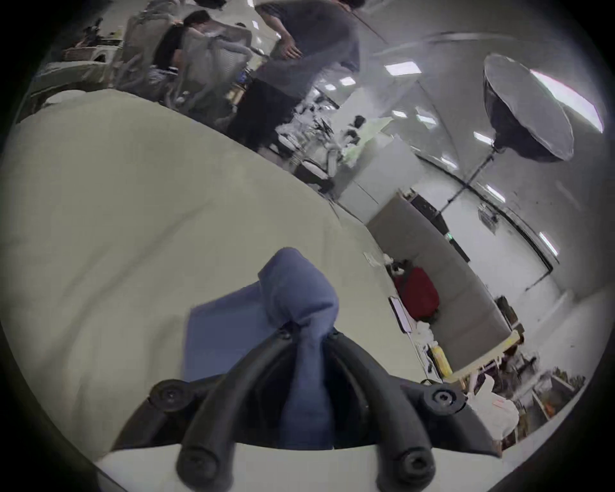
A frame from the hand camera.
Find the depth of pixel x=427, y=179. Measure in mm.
6231 millimetres
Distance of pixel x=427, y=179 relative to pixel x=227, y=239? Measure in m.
8.310 metres
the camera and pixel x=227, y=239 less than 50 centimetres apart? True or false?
true
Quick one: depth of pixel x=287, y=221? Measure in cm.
54.9 centimetres
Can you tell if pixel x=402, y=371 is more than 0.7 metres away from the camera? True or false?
false
